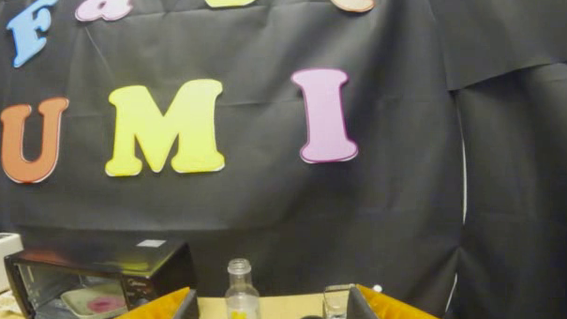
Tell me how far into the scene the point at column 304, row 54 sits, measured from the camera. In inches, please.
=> Close to 34.2 inches.
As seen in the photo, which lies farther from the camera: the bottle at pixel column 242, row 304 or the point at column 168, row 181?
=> The point at column 168, row 181 is the more distant one.
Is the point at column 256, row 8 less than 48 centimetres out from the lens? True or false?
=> false
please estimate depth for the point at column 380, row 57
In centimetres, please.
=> That's 87.1 centimetres.
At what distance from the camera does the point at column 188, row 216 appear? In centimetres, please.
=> Approximately 79.3 centimetres.
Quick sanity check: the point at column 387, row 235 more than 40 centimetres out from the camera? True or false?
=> true
